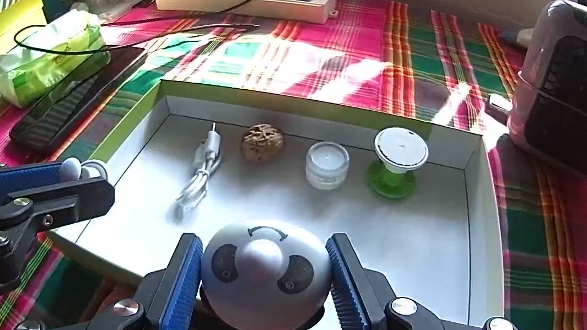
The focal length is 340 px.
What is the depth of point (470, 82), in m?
0.295
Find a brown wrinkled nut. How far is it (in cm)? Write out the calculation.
Location: (264, 141)
Edge pixels: (243, 155), (279, 130)
Apparent size = sqrt((279 - 243)**2 + (155 - 130)**2) = 44 px
Real size ~ 2.9 cm
Depth = focal length * real size / apparent size = 340 * 2.9 / 44 = 22.4 cm
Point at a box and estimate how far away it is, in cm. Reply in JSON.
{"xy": [435, 243], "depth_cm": 17.7}
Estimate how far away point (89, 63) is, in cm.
33.8
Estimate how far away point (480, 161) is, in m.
0.185
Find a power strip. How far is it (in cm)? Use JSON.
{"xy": [313, 4], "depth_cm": 37.2}
